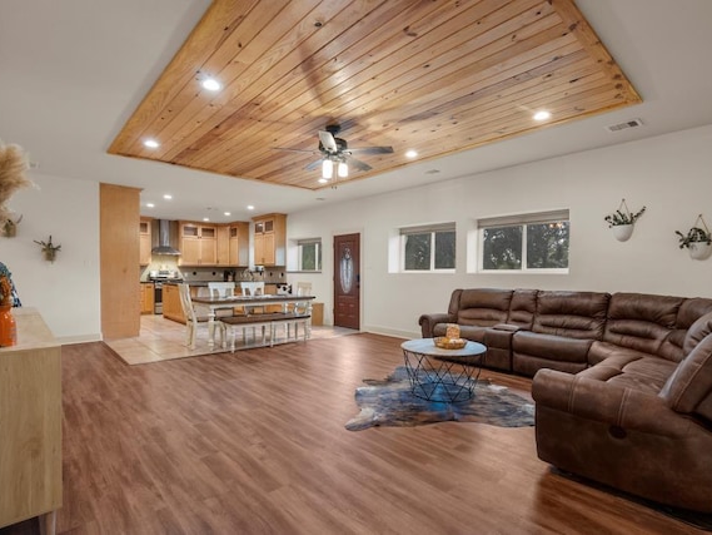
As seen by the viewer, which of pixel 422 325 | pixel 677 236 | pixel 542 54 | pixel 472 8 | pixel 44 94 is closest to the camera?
pixel 472 8

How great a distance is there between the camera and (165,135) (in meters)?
3.91

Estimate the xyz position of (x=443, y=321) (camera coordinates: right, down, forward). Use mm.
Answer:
(1217, 746, 4989)

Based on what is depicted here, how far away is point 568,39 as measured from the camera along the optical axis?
226 cm

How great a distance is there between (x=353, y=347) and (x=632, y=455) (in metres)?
4.12

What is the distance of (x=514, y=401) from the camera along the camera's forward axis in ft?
11.0

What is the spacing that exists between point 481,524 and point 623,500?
868 millimetres

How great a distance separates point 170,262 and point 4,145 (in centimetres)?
997

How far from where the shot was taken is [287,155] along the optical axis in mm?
4546

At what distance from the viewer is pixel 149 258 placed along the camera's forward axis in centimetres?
1002

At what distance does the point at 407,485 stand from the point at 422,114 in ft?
9.80

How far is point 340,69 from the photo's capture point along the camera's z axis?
102 inches

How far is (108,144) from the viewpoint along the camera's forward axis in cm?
424

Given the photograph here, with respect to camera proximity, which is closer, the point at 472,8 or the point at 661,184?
the point at 472,8

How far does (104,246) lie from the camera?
20.4 feet

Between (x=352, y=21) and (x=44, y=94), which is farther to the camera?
(x=44, y=94)

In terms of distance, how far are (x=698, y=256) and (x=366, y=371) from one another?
3.69 metres

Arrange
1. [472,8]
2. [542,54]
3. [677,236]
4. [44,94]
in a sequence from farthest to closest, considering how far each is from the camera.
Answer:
[677,236] > [44,94] > [542,54] > [472,8]

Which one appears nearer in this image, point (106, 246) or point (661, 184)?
point (661, 184)

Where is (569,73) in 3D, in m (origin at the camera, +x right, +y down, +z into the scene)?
(1.59, -1.44, 2.65)

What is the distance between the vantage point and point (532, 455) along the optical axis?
241 cm

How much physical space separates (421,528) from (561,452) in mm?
1025

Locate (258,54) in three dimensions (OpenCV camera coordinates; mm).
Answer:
(-646, -1411, 2409)
